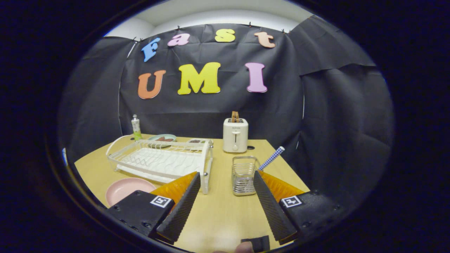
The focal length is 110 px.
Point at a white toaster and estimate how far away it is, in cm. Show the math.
Position in the image: (235, 135)
Opposite edges: (223, 135), (247, 135)
Size in pixels = 247 - 223 = 24 px
True size: about 11.3 cm
Depth = focal length * true size / size in pixels = 110 * 11.3 / 24 = 51.8 cm
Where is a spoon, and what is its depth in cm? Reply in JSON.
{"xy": [271, 158], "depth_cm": 22.3}
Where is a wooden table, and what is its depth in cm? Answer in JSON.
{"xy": [217, 211], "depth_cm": 19.5}
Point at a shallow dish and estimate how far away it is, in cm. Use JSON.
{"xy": [162, 138], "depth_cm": 68.4}
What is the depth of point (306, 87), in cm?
68.4
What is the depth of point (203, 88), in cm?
78.9
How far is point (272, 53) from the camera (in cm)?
69.8
